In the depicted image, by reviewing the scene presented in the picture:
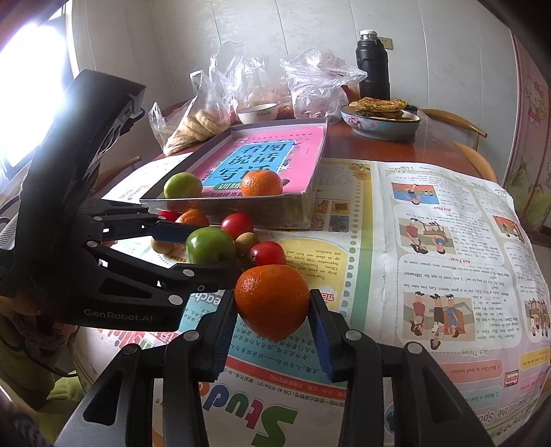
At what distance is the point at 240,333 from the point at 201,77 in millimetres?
552

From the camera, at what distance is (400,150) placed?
0.31 meters

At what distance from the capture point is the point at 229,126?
0.53m

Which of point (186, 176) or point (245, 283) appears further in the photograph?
point (186, 176)

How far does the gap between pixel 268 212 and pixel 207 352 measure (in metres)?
0.14

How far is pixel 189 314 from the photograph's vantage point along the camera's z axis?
15.2 cm

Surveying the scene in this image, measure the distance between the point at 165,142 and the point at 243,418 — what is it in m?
0.68

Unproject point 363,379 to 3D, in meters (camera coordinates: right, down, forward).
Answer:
(0.029, 0.045, 0.053)

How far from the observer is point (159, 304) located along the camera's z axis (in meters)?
0.08

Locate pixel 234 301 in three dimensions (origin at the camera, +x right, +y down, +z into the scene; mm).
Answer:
(-21, 33, 112)

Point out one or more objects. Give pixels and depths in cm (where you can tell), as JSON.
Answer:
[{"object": "orange", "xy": [272, 299], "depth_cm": 10.0}, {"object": "newspaper", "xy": [430, 248], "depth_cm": 15.6}, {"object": "black flask", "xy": [374, 65]}]

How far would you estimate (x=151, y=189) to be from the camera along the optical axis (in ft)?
0.86

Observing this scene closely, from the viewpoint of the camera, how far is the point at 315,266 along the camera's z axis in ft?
0.55

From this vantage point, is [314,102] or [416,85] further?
[416,85]

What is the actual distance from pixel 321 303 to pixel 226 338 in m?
0.05

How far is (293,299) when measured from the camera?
0.10 m

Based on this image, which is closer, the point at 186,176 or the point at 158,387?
the point at 158,387

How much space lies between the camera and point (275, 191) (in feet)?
0.67
